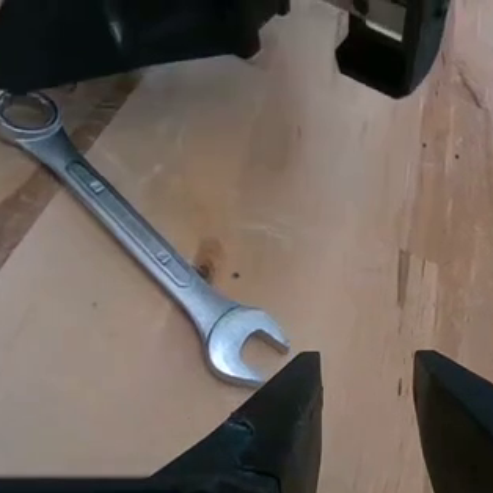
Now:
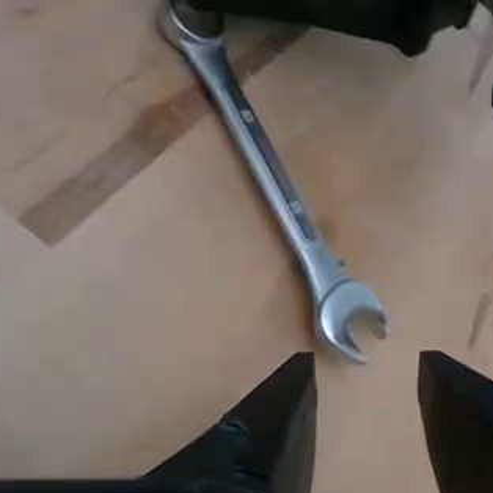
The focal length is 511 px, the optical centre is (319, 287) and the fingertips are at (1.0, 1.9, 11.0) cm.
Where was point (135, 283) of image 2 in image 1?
[21, 371]
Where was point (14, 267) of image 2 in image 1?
out of view
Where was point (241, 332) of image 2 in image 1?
[138, 385]
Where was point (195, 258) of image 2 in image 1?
[76, 329]
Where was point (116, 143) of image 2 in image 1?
out of view
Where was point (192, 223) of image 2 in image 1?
[65, 297]
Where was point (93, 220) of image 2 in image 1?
out of view
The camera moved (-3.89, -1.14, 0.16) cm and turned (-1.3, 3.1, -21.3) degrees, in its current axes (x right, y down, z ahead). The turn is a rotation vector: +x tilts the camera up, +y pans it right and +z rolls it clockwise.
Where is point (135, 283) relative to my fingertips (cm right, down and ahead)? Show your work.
Same point in image 1: (21, 371)
Lens distortion: small
With the camera's turn undone = (21, 371) rotated by (1.3, -3.1, 21.3) degrees = (-25, 239)
Disparity in x = -25 - 135 = -160 px
Pixels from centre = -25 - 319 = -344 px
Depth = (focal length * move right - pixels from centre * move ahead) / disparity = (511 * (-3.89) - (-344) * 0.16) / (-160) = (-1987.79 - (-55.04)) / (-160) = -1932.75 / (-160) = 12.1 cm
Right of the camera = (x - centre x) * depth / focal length = (135 - 319) * 12.1 / 511 = -4.4 cm
Down from the camera = (y - centre y) * depth / focal length = (283 - 287) * 12.1 / 511 = -0.1 cm
From the fingertips = (right, down, depth) - fingertips = (-4.4, -0.1, 12.1) - (1.0, 1.9, 11.0) = (-5.4, -2.0, 1.1) cm
Between the fingers? no
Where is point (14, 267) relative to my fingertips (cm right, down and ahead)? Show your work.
Same point in image 1: out of view, so can't triangulate
Depth ~ 10.7 cm
Right of the camera = (x - centre x) * depth / focal length = (14 - 319) * 10.7 / 511 = -6.4 cm
Down from the camera = (y - centre y) * depth / focal length = (267 - 287) * 10.7 / 511 = -0.4 cm
From the fingertips = (right, down, depth) - fingertips = (-6.4, -0.4, 10.7) - (1.0, 1.9, 11.0) = (-7.4, -2.3, -0.3) cm
Between the fingers? no
